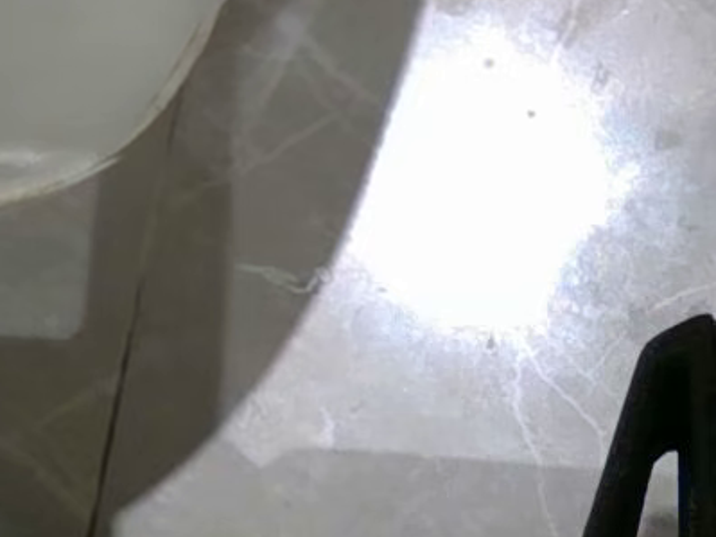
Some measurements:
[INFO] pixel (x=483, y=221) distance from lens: 0.571 meters.
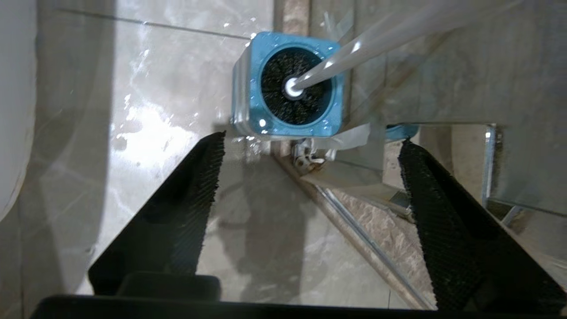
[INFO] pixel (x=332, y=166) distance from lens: 0.357 meters.
